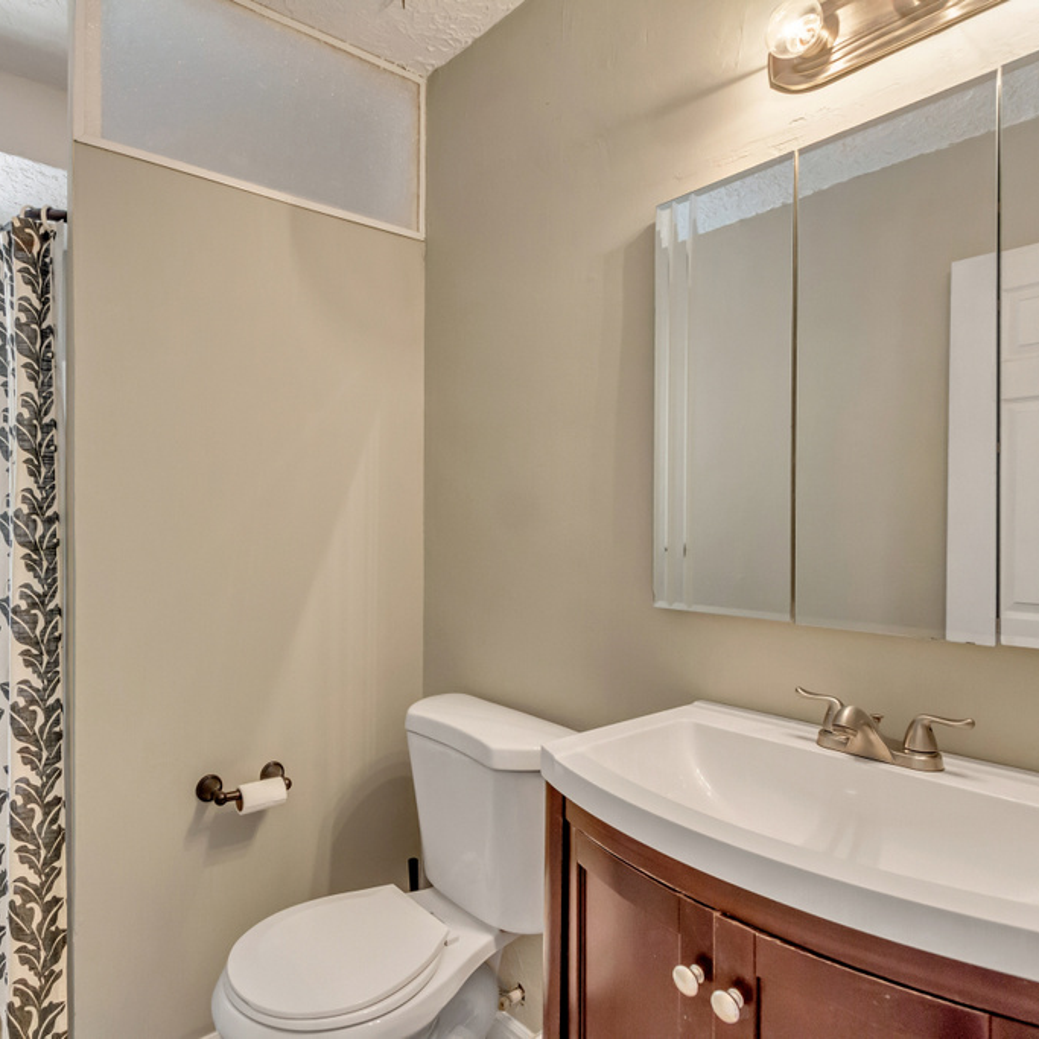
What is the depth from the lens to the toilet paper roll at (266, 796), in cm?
164.2
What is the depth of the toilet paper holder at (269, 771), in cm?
162.8
